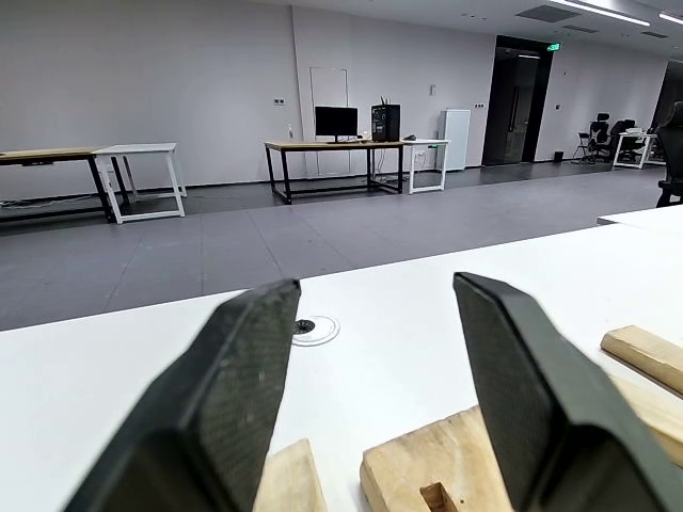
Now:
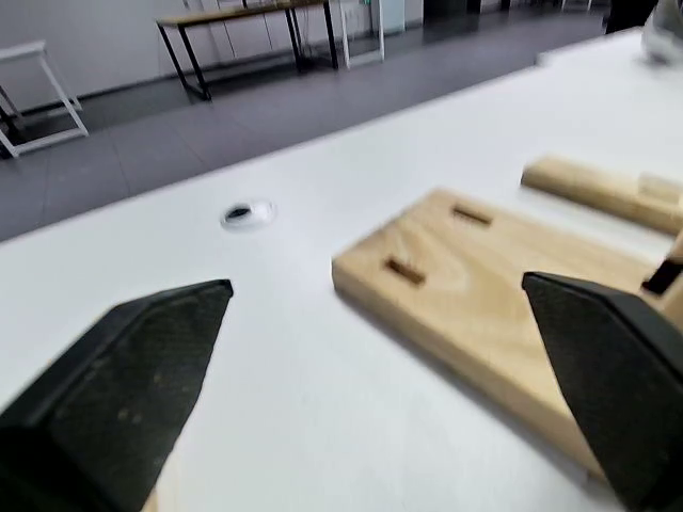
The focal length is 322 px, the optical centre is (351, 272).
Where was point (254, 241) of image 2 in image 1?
[313, 359]
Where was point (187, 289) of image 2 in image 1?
on the gripper
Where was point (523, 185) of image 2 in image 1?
[603, 350]
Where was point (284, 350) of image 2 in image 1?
out of view
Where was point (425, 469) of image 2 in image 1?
out of view
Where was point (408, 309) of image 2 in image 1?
out of view
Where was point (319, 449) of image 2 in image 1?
out of view
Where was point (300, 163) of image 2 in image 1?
[367, 285]
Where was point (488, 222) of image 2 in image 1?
hidden
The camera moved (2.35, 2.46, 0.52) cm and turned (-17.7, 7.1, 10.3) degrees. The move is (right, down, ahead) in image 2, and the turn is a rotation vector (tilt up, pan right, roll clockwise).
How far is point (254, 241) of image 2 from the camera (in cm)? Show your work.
Same point in image 1: (313, 359)
Lens distortion: small
Corrected for the turn = (313, 359) rotated by (17.7, -7.1, -10.3) degrees = (281, 267)
Shift in x = 281 − 254 = 27 px
Pixels from centre = 281 − 351 = -70 px
Depth = (focal length × move right − pixels from centre × move ahead) ÷ shift = (322 × 2.35 − (-70) × 0.52) ÷ 27 = (756.7 − (-36.4)) ÷ 27 = 793.1 ÷ 27 = 29.4 cm
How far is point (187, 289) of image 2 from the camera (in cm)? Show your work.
Same point in image 1: it moves with the camera, so can't triangulate
Estimated depth ≈ 7.8 cm
